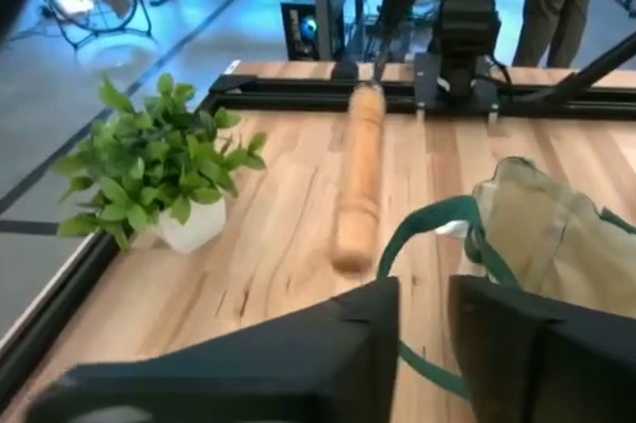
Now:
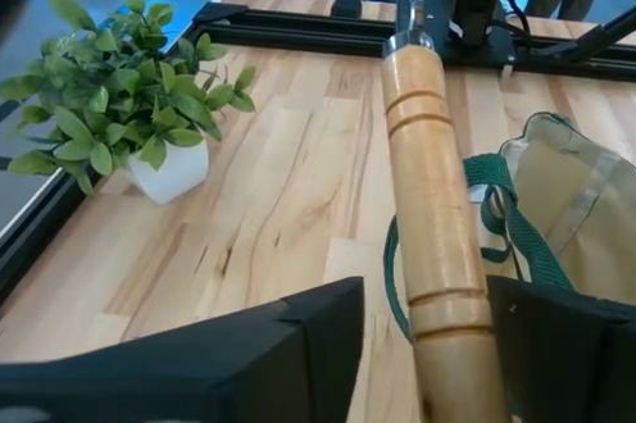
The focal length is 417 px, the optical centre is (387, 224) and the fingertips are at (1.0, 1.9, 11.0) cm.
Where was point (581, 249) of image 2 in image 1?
[558, 272]
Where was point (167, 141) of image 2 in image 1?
[191, 200]
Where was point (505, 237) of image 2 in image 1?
[484, 266]
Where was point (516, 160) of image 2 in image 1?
[489, 200]
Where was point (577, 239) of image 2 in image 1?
[554, 263]
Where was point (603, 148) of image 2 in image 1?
[560, 184]
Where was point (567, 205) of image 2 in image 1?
[541, 235]
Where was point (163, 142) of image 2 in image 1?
[188, 201]
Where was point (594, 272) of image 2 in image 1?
[571, 291]
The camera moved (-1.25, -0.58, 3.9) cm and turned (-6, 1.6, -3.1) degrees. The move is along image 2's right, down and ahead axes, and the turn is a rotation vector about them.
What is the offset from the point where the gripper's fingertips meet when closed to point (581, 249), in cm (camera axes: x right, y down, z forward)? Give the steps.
Match in image 1: (558, 272)
Lens distortion: small
With the camera's turn undone = (558, 272) rotated by (6, -1.6, 3.1) degrees = (542, 237)
Disparity in x = 542 − 581 = -39 px
Pixels from centre = 542 − 387 = 155 px
Depth = (focal length × move right − pixels from centre × move ahead) ÷ disparity = (417 × (-1.25) − 155 × 3.9) ÷ (-39) = (-521.25 − 604.5) ÷ (-39) = -1125.75 ÷ (-39) = 28.9 cm
Right of the camera ≈ 13.6 cm
Down from the camera ≈ 1.7 cm
Offset = (right, down, depth) − fingertips = (13.6, 1.7, 28.9) − (1.0, 1.9, 11.0) = (12.6, -0.2, 17.9) cm
Between the fingers? no
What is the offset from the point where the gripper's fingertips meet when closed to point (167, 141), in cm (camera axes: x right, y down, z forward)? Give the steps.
Match in image 1: (191, 200)
Lens distortion: small
With the camera's turn undone = (191, 200) rotated by (6, -1.6, 3.1) degrees = (177, 144)
Disparity in x = 177 − 167 = 10 px
Pixels from centre = 177 − 387 = -210 px
Depth = (focal length × move right − pixels from centre × move ahead) ÷ disparity = (417 × (-1.25) − (-210) × 3.9) ÷ 10 = (-521.25 − (-819)) ÷ 10 = 297.75 ÷ 10 = 29.8 cm
Right of the camera ≈ -15.9 cm
Down from the camera ≈ -6.0 cm
Offset = (right, down, depth) − fingertips = (-15.9, -6.0, 29.8) − (1.0, 1.9, 11.0) = (-16.9, -7.9, 18.8) cm
Between the fingers? no
